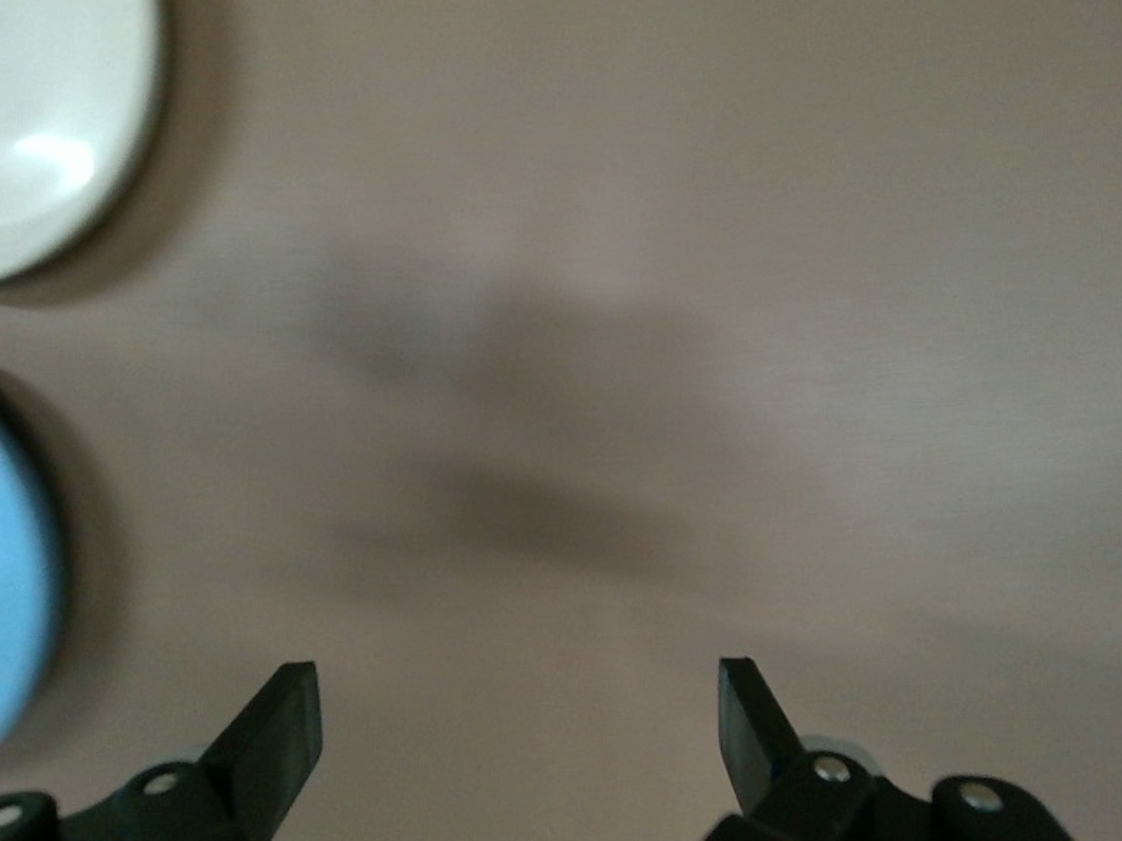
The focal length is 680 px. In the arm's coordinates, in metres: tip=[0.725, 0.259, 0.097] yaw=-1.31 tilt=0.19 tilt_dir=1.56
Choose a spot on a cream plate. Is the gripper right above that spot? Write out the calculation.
Cream plate: pixel (79, 60)
Spot straight below the gripper: (580, 561)
Offset right in the picture ≈ -0.202 m
Offset up in the picture ≈ 0.201 m
Picture right, in the arm's axes = (cos(yaw), sin(yaw)) = (cos(-1.31), sin(-1.31)) = (0.258, -0.966)
Picture up, in the arm's axes = (-sin(yaw), cos(yaw)) = (0.966, 0.258)
Move = offset right × picture right + offset up × picture up = -0.202 × (0.258, -0.966) + 0.201 × (0.966, 0.258) = (0.142, 0.247) m
New position = tip + move = (0.725, 0.259) + (0.142, 0.247) = (0.867, 0.506) m
Distance to move = √(0.142² + 0.247²) = 0.285 m
Lined up (within 0.02 m)? 0.285 ≥ 0.02, so no
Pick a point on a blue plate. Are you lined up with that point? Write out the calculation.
Blue plate: pixel (28, 526)
Spot straight below the gripper: (580, 561)
Offset right in the picture ≈ -0.243 m
Offset up in the picture ≈ 0.008 m
Picture right, in the arm's axes = (cos(yaw), sin(yaw)) = (cos(-1.31), sin(-1.31)) = (0.258, -0.966)
Picture up, in the arm's axes = (-sin(yaw), cos(yaw)) = (0.966, 0.258)
Move = offset right × picture right + offset up × picture up = -0.243 × (0.258, -0.966) + 0.008 × (0.966, 0.258) = (-0.055, 0.237) m
New position = tip + move = (0.725, 0.259) + (-0.055, 0.237) = (0.670, 0.496) m
Distance to move = √((-0.055)² + 0.237²) = 0.243 m
Lined up (within 0.02 m)? 0.243 ≥ 0.02, so no
